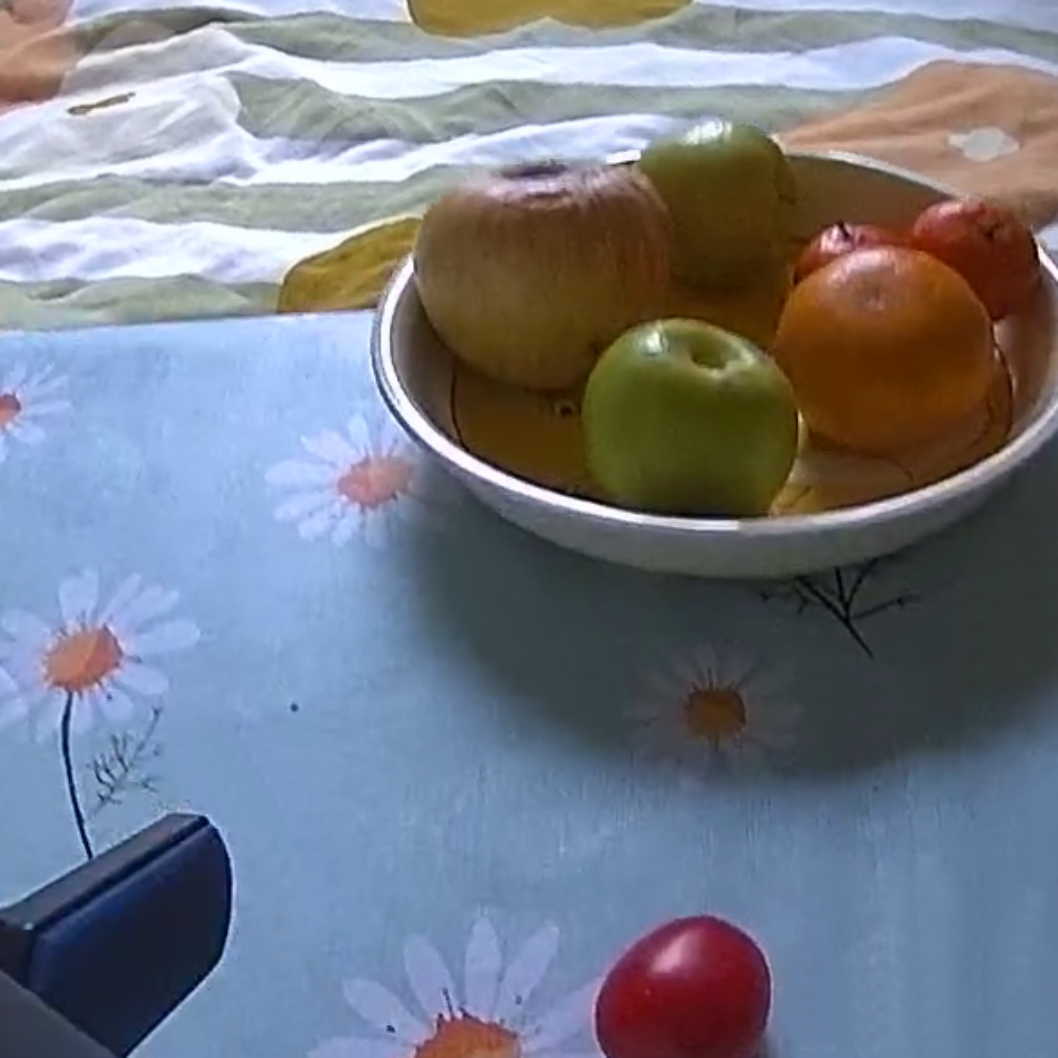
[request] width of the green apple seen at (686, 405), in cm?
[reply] 5.2 centimeters.
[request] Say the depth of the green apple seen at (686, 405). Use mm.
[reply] 315 millimeters.
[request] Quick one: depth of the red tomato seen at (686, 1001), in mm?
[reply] 229 millimeters.
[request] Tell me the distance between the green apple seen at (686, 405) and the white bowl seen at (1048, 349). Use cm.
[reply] 12.3 centimeters.
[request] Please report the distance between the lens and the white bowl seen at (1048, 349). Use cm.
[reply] 37.4 centimeters.
